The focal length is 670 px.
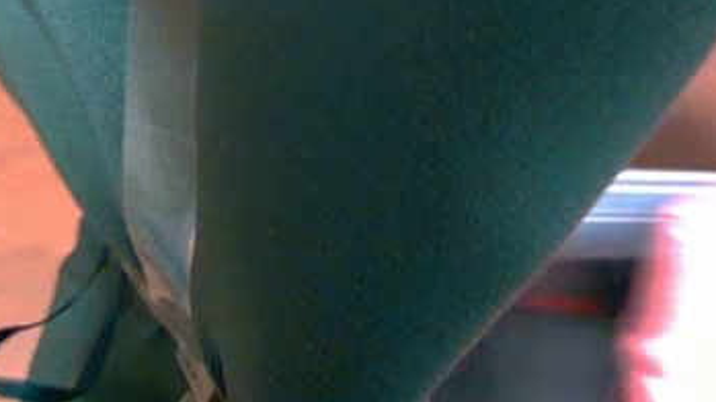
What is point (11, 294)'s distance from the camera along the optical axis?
0.360m

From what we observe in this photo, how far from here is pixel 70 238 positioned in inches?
14.78

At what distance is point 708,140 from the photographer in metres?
0.504

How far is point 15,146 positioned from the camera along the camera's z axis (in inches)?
14.95

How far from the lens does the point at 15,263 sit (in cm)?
36.5

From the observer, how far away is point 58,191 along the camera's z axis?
1.249 ft
